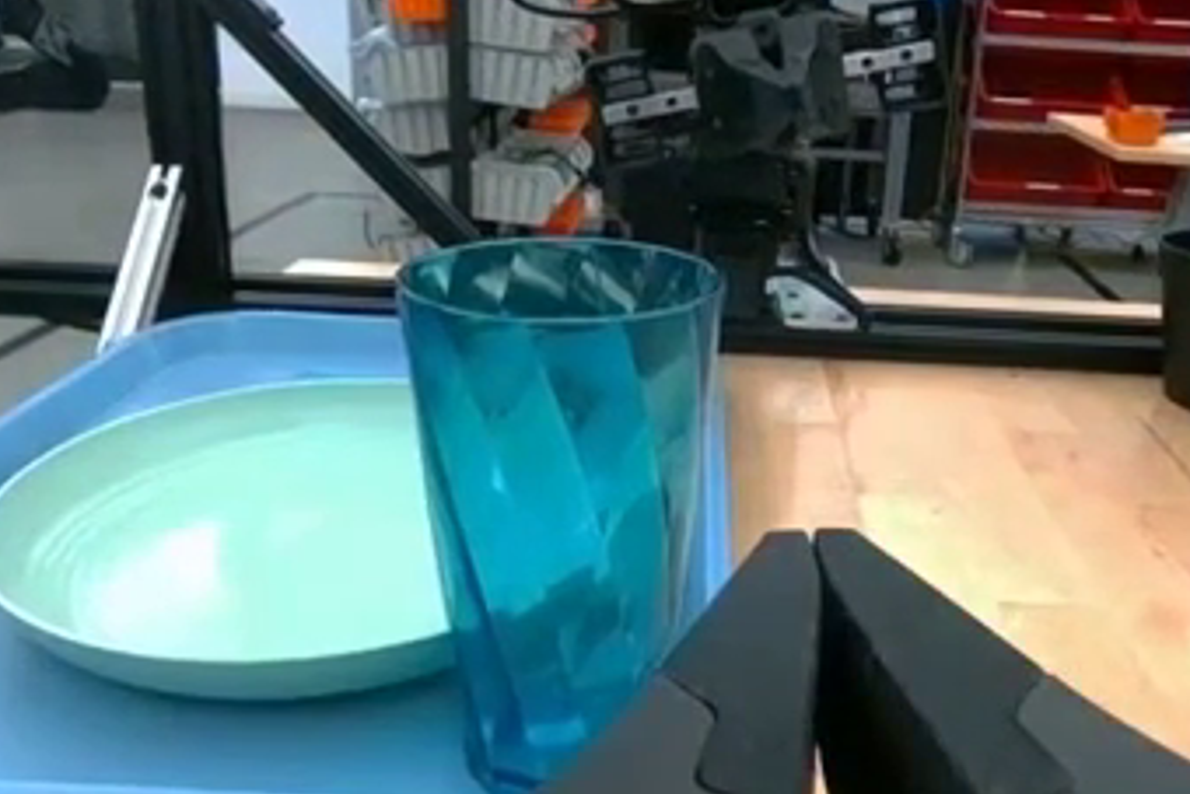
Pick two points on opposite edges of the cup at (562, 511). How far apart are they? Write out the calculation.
True span ≈ 7.4 cm
Edge pixels: (435, 530), (702, 491)
Span in the image = √((702 − 435)² + (530 − 491)²) = 270 px
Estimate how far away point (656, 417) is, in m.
0.29
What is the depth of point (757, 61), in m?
0.54
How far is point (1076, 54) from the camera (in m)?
4.25
